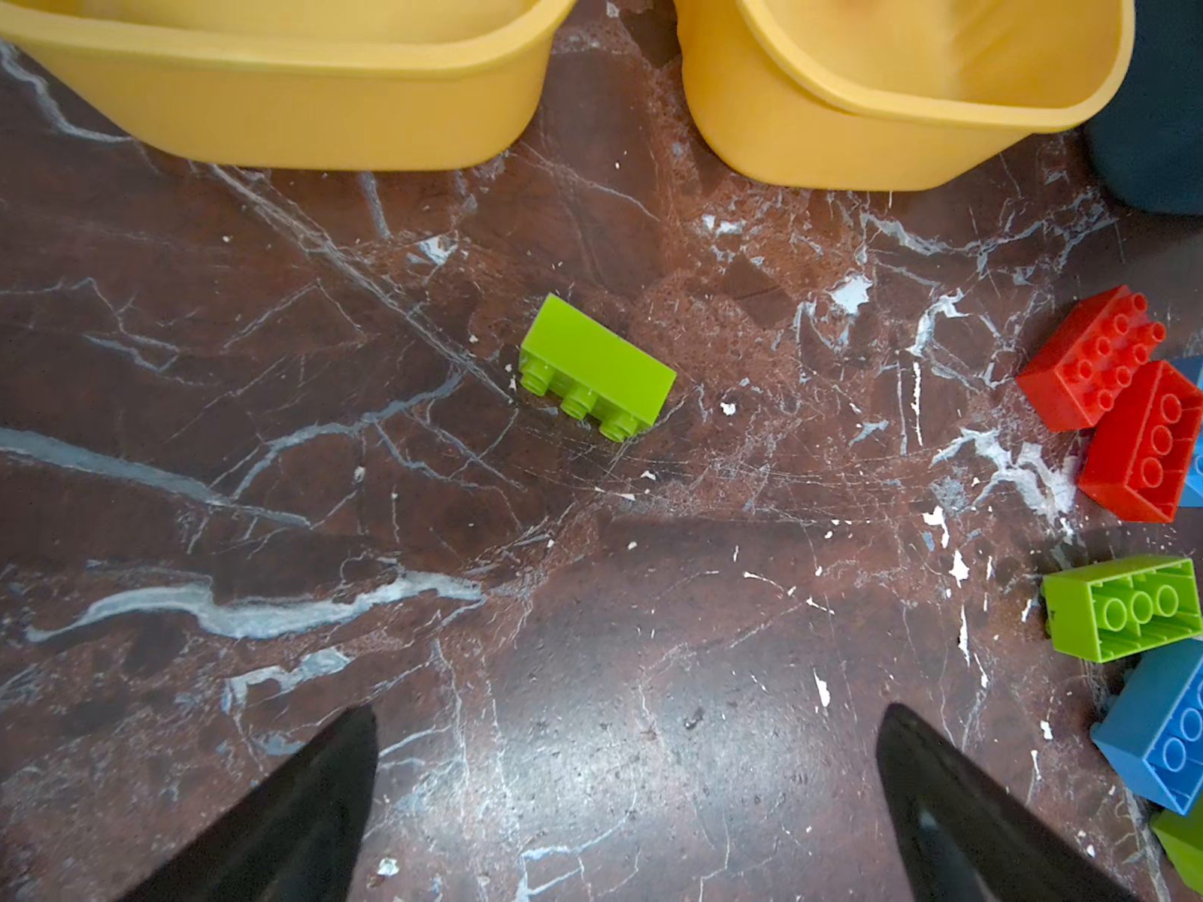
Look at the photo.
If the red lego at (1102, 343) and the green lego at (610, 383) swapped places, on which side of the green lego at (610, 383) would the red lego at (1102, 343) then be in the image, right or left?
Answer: left
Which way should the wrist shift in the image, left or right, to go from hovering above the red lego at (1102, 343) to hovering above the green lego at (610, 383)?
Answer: left
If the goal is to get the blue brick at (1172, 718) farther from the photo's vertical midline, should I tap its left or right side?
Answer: left
